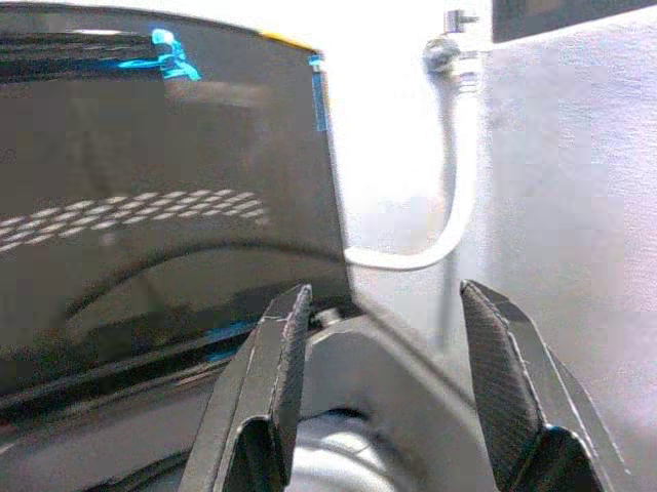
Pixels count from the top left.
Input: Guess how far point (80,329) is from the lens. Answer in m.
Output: 0.315 meters
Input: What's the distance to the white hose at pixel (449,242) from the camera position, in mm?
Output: 637 millimeters
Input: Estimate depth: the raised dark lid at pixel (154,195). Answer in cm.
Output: 31.2 centimeters
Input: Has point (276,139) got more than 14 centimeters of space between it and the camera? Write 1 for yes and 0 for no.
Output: 1
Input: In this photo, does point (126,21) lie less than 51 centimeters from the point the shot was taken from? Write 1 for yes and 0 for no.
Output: 1
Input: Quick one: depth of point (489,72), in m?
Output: 0.608 meters
